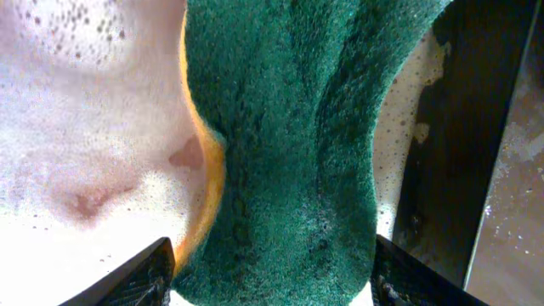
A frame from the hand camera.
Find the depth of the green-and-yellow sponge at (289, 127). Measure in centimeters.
The green-and-yellow sponge at (289, 127) sits about 7.7 centimeters away.
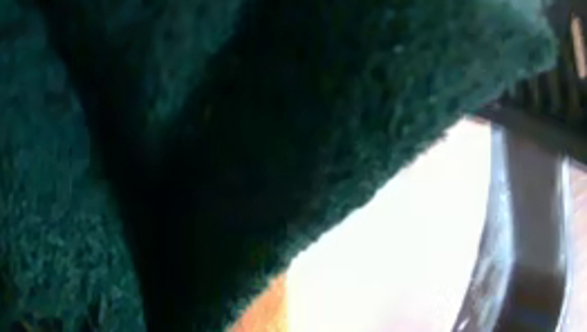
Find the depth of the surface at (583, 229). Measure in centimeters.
The surface at (583, 229) sits about 32.2 centimeters away.
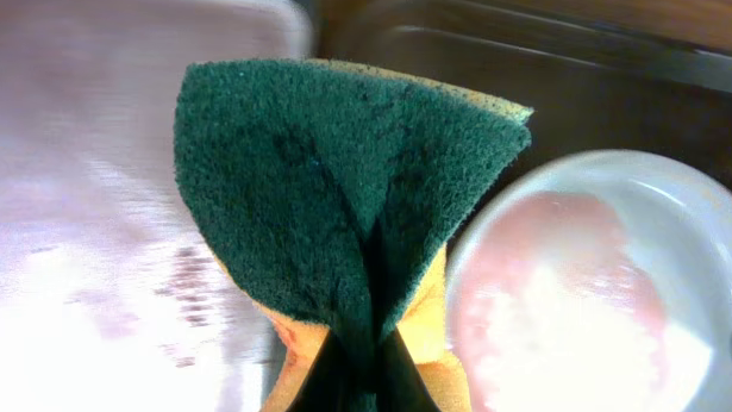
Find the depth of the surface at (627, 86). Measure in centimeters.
The surface at (627, 86) sits about 21.0 centimeters away.
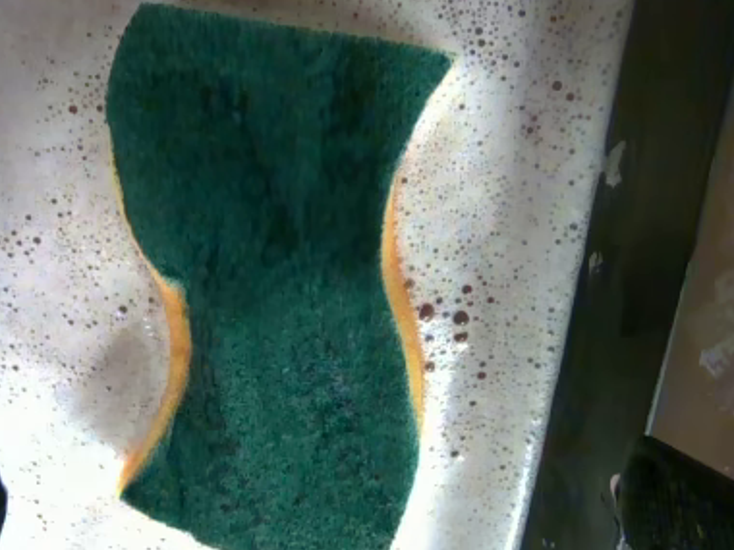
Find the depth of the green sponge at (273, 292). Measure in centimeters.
The green sponge at (273, 292) sits about 12.6 centimeters away.
